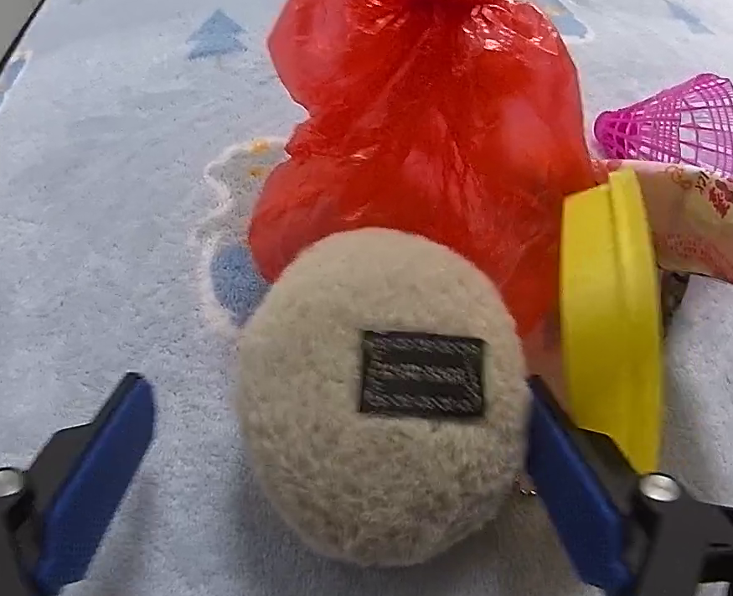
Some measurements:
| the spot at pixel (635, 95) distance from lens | 233 mm |
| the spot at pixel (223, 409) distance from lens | 137 mm |
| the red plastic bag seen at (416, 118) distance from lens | 122 mm |
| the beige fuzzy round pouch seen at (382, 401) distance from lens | 93 mm |
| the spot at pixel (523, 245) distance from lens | 122 mm |
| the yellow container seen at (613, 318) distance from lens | 88 mm |
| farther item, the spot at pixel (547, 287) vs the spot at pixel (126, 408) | the spot at pixel (547, 287) |
